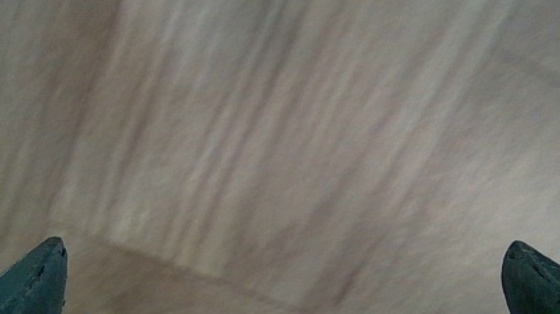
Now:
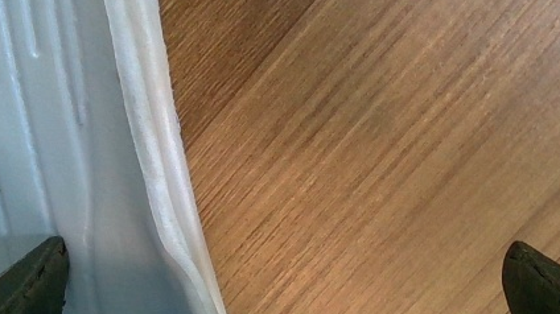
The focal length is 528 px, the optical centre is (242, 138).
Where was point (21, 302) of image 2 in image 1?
on the gripper
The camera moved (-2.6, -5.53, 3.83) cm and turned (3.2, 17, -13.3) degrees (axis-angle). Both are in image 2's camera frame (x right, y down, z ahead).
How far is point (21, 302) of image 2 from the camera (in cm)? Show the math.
Match in image 1: it moves with the camera, so can't triangulate
Depth ≈ 8.0 cm
